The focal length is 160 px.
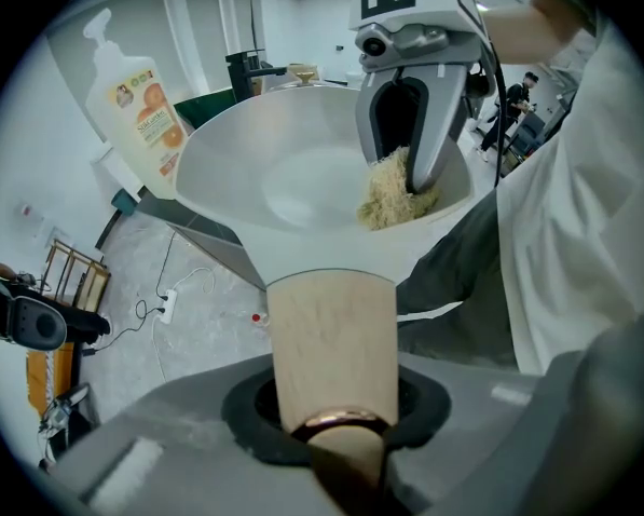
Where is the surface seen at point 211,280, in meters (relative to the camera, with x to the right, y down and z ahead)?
(-0.702, 0.136, 0.923)

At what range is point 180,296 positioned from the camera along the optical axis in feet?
2.87

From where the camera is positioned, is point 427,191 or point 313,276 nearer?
point 313,276

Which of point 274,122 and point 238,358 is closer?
point 274,122

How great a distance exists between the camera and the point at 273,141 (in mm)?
220

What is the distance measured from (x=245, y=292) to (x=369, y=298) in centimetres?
97.0

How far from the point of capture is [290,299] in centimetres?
7.0

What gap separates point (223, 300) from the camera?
87.4 centimetres

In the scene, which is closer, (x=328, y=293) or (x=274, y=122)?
(x=328, y=293)

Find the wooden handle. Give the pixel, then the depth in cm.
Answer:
[332, 339], 5.9 cm

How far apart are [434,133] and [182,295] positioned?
1.32 m

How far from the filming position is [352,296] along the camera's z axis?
0.07 metres

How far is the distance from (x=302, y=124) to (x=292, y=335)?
0.29 meters

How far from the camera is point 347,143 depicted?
0.762 ft

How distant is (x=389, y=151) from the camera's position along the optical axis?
122 mm

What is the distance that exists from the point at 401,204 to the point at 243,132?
0.780 ft

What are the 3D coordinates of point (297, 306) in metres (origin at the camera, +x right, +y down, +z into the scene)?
(-0.011, 0.021, 0.068)

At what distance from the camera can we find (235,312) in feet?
2.78
